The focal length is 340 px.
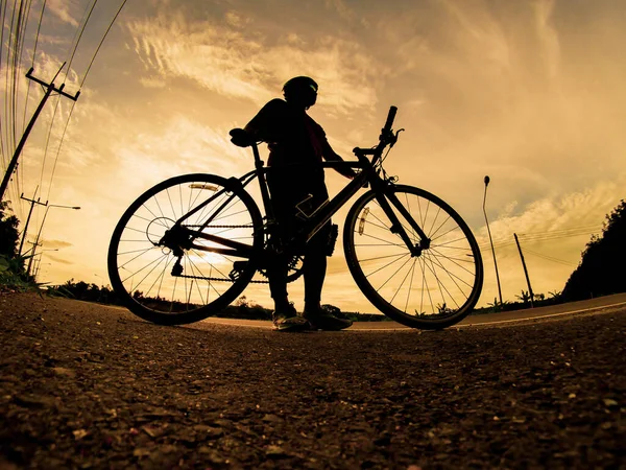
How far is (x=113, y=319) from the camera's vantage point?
2.88 metres

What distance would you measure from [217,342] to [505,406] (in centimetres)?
187

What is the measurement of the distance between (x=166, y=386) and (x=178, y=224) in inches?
78.5

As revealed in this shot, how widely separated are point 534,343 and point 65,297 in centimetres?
557

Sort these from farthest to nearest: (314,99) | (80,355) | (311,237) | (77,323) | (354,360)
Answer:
1. (314,99)
2. (311,237)
3. (77,323)
4. (354,360)
5. (80,355)

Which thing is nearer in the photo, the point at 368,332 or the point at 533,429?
the point at 533,429

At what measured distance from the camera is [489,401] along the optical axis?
3.96ft

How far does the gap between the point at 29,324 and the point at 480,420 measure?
92.0 inches

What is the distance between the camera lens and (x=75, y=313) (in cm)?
279

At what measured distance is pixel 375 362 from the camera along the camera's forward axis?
1.91 metres

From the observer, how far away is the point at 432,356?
1.95m

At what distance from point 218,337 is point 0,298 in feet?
5.69

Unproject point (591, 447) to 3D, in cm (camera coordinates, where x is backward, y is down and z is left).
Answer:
(-85, 52, -68)

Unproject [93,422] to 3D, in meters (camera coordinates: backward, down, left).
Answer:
(-1.03, 0.56, 0.65)

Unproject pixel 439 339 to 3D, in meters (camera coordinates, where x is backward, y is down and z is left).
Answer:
(-2.41, 0.73, -0.89)

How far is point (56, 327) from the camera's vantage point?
2.06 meters

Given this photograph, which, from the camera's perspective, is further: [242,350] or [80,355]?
[242,350]

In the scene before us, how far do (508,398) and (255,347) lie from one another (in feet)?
5.20

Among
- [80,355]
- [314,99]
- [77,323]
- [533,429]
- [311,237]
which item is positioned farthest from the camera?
[314,99]

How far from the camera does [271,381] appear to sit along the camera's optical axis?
1.60m

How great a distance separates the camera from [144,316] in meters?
3.03

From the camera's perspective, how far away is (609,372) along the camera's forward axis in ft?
4.09

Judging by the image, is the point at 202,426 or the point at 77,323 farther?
the point at 77,323
